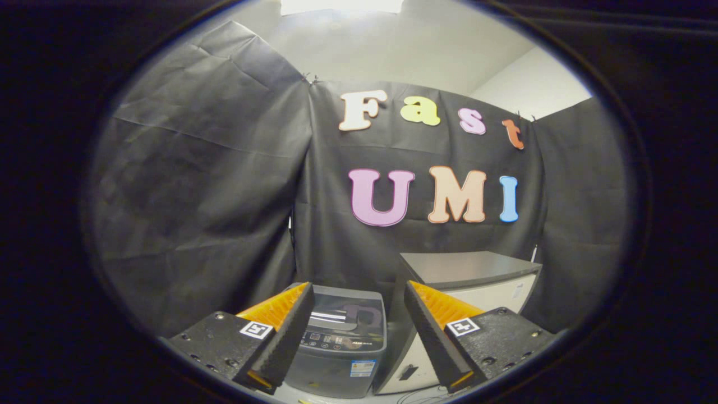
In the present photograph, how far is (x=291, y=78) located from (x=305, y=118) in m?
0.260

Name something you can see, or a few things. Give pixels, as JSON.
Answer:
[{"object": "small grey top-loading washing machine", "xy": [343, 342]}, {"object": "white cabinet", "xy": [476, 281]}]

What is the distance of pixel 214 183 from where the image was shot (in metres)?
0.359

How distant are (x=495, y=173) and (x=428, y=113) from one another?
1.483ft

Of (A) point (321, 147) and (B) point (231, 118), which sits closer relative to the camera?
(B) point (231, 118)

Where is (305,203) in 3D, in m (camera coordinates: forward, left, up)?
(0.642, 0.212, 0.022)

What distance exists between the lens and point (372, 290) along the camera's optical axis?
2.059ft

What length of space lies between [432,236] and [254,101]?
85.6cm

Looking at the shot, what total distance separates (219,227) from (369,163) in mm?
554

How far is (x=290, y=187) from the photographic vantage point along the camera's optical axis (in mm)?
658

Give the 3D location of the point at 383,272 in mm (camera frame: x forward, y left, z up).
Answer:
(636, -73, -268)

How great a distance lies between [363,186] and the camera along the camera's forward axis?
25.82 inches

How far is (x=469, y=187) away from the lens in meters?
0.675

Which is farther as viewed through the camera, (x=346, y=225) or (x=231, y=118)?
(x=346, y=225)

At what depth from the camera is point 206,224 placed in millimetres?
328

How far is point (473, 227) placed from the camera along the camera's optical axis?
667 millimetres

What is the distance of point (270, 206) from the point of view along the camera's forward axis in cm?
57.9

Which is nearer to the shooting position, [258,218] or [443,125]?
[258,218]
